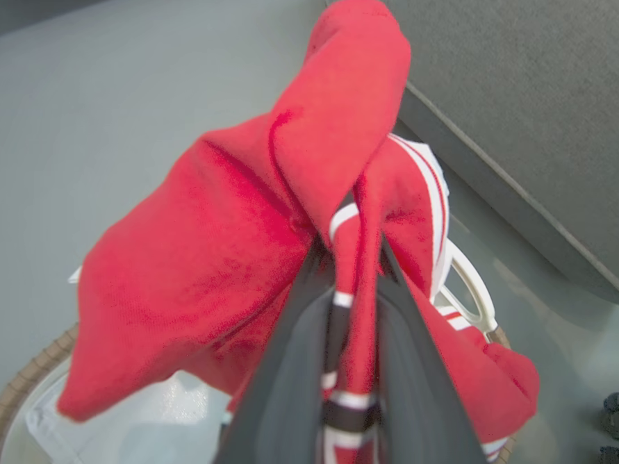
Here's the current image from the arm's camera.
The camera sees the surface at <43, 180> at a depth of 374 mm.
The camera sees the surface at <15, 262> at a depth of 344 mm.
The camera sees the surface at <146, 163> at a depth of 401 mm.
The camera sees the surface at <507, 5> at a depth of 245 mm.
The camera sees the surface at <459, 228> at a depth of 448 mm.
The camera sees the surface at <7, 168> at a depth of 372 mm.
